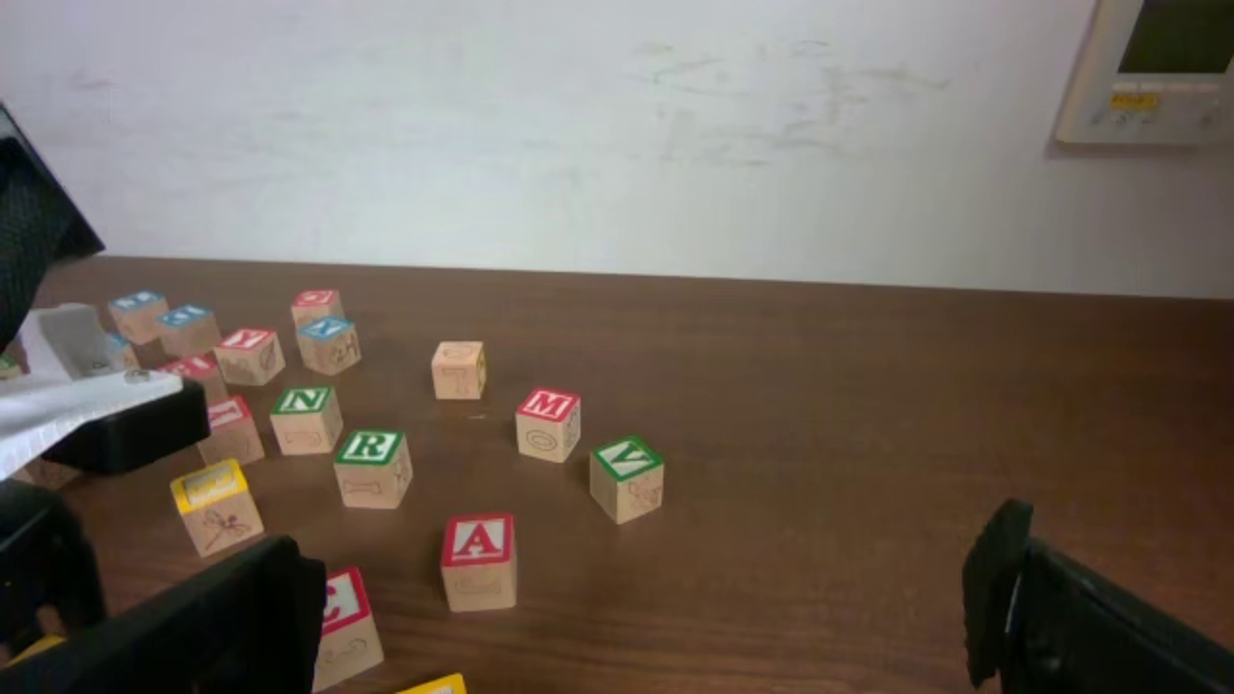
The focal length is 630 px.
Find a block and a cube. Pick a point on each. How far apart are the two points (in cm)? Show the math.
Block: pixel (213, 494), depth ≈ 30.7 cm
Cube: pixel (627, 465), depth ≈ 32.9 cm
Gap across the image ≈ 20.6 cm
Depth gap = 32.9 − 30.7 = 2.2 cm
Straight-line distance = √(gap across the image² + depth gap²) = √(20.6² + 2.2²) = 20.7 cm
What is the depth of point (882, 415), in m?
0.42
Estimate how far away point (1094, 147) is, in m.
0.53
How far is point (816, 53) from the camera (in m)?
0.51
